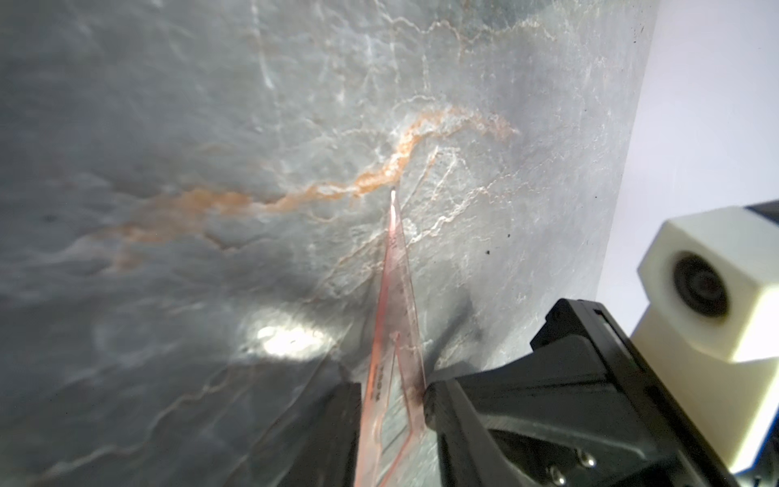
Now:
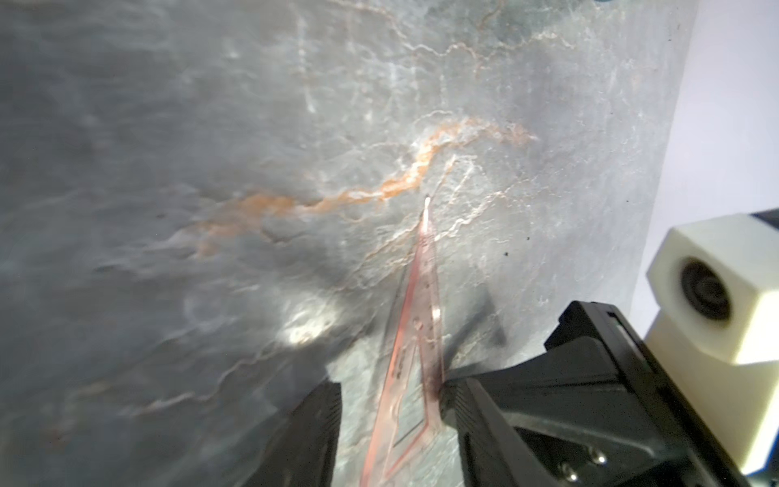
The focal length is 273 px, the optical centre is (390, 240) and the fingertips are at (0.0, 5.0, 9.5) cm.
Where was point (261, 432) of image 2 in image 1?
[213, 478]
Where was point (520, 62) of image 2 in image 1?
[504, 49]
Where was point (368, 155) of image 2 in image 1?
[340, 143]
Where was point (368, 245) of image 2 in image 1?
[341, 248]
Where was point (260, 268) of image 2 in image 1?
[205, 281]
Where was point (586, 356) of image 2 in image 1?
[574, 356]
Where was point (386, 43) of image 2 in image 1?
[361, 11]
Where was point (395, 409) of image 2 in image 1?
[376, 432]
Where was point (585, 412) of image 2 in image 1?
[574, 414]
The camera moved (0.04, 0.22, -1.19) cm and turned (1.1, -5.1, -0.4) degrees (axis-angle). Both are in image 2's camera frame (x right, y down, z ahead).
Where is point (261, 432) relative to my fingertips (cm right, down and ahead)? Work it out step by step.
Match in image 1: (213, 478)
Lens distortion: small
Without the rotation = (213, 478) rotated by (-1.1, 5.1, 0.4) degrees = (242, 474)
Parallax in y = 474 − 432 = 42 px
Pixels from centre = 474 − 240 = 234 px
Depth = (focal length × move down − pixels from centre × move ahead) / parallax = (273 × 0.22 − 234 × (-1.19)) / 42 = (60.06 − (-278.46)) / 42 = 338.52 / 42 = 8.1 cm
Right of the camera ≈ -3.8 cm
Down from the camera ≈ 5.3 cm
From the fingertips = (right, down, depth) − fingertips = (-3.8, 5.3, 8.1) − (0.0, 5.0, 9.5) = (-3.8, 0.3, -1.4) cm
If I closed now, would that point be between the fingertips? maybe
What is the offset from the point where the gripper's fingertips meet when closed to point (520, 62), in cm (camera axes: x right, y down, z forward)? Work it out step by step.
Match in image 1: (504, 49)
Lens distortion: small
Without the rotation = (504, 49) rotated by (-1.1, 5.1, 0.4) degrees = (533, 50)
Parallax in x = 533 − 520 = 13 px
Pixels from centre = 533 − 390 = 143 px
Depth = (focal length × move right − pixels from centre × move ahead) / parallax = (273 × 0.04 − 143 × (-1.19)) / 13 = (10.92 − (-170.17)) / 13 = 181.09 / 13 = 13.9 cm
Right of the camera ≈ 6.6 cm
Down from the camera ≈ -8.5 cm
From the fingertips = (right, down, depth) − fingertips = (6.6, -8.5, 13.9) − (0.0, 5.0, 9.5) = (6.6, -13.5, 4.4) cm
If I closed now, would that point be between the fingertips? no
